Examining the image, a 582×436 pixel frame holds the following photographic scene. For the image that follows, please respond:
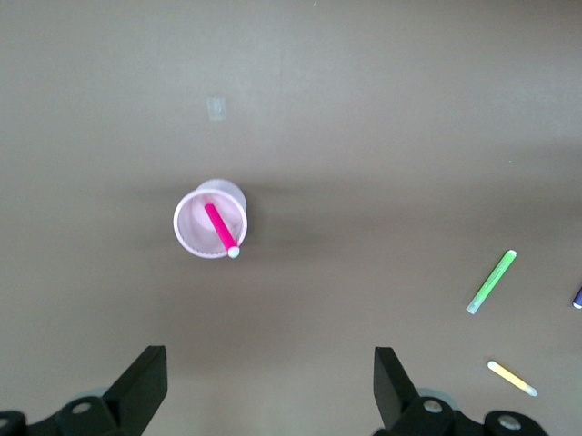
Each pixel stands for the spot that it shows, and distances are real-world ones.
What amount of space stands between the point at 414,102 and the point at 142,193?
425mm

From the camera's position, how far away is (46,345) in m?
0.569

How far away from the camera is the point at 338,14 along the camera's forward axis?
479 millimetres

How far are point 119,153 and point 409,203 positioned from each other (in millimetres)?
445

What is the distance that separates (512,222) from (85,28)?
0.703 meters

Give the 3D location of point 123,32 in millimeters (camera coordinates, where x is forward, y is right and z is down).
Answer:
(459, -224, -249)

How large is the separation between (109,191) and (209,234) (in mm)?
159

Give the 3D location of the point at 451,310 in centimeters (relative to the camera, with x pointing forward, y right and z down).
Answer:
(63.0, 28.3, 15.9)

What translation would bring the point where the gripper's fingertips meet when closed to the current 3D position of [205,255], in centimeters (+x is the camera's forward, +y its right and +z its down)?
(29.0, -10.4, -1.9)

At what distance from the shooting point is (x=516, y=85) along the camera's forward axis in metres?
0.531

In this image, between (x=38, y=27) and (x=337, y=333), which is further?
(x=337, y=333)

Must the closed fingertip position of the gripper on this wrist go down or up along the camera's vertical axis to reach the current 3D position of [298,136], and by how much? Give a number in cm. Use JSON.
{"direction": "up", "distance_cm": 18.8}

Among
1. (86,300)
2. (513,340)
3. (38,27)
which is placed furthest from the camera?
(513,340)

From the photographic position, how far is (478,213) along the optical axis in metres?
0.582

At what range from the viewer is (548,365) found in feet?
2.262

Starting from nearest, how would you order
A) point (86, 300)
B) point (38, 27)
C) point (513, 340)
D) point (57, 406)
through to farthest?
1. point (38, 27)
2. point (86, 300)
3. point (57, 406)
4. point (513, 340)

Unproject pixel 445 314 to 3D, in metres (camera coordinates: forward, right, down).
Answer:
(0.631, 0.272, 0.167)

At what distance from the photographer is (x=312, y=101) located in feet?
1.664

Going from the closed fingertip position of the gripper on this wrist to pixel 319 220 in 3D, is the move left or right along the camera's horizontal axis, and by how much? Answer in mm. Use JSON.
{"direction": "right", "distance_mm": 51}

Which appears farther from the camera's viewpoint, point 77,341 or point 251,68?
point 77,341

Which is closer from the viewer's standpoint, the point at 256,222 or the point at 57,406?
the point at 256,222

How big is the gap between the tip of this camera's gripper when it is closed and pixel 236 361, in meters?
0.495

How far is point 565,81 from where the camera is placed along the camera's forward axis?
1.762 feet

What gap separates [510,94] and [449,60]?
4.50 inches

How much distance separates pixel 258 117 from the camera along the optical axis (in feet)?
1.660

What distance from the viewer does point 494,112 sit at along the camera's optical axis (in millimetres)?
539

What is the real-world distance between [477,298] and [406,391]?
586 millimetres
